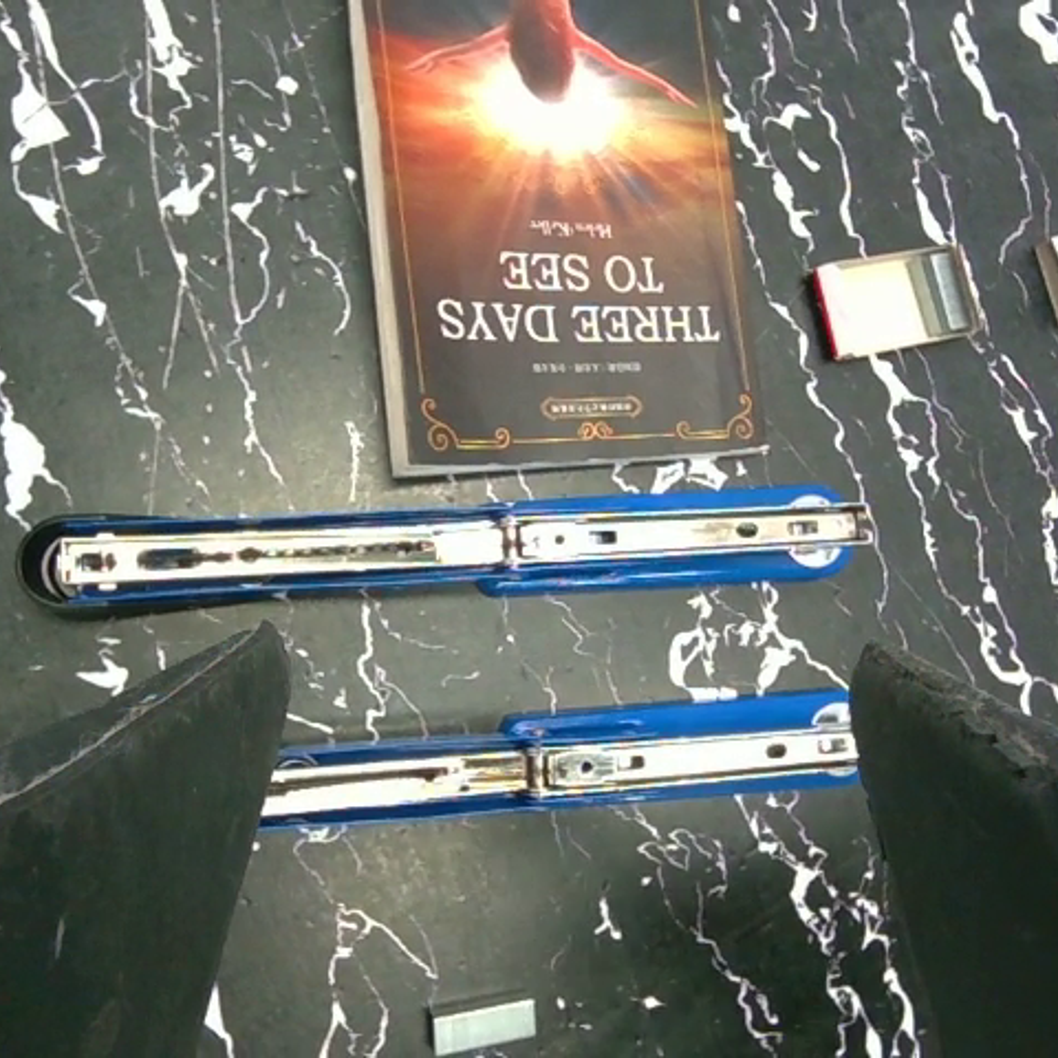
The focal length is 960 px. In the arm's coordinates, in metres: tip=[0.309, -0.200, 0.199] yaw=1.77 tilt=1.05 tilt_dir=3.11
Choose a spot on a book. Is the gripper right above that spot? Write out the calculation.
Book: pixel (549, 197)
Spot straight below the gripper: (369, 656)
Offset right in the image ≈ 0.058 m
Offset up in the image ≈ 0.164 m
Image right, in the arm's axes = (cos(yaw), sin(yaw)) = (cos(1.77), sin(1.77)) = (-0.198, 0.980)
Image up, in the arm's axes = (-sin(yaw), cos(yaw)) = (-0.980, -0.198)
Move = offset right × image right + offset up × image up = 0.058 × (-0.198, 0.980) + 0.164 × (-0.980, -0.198) = (-0.172, 0.024) m
New position = tip + move = (0.309, -0.200) + (-0.172, 0.024) = (0.137, -0.176) m
Length of the move = √((-0.172)² + 0.024²) = 0.174 m
Lined up (within 0.02 m)? 0.174 ≥ 0.02, so no
